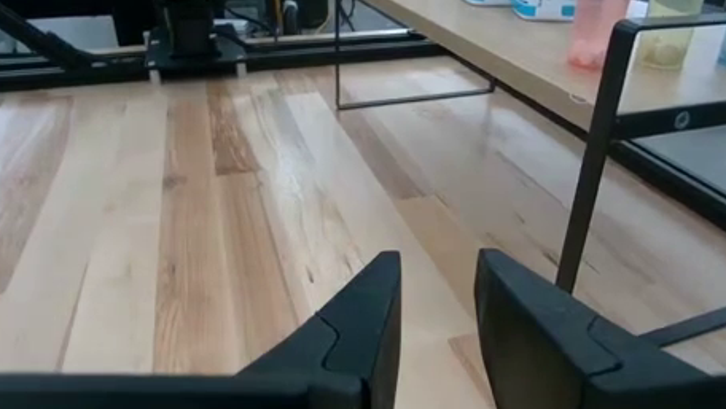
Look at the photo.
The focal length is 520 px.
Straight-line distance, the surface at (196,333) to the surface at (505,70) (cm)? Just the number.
22.2

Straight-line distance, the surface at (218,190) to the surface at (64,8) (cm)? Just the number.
92.0

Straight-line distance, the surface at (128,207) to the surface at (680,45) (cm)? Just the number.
38.9

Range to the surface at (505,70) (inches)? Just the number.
10.1

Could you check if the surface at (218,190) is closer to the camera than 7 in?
Nope

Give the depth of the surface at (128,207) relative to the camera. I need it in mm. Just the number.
413

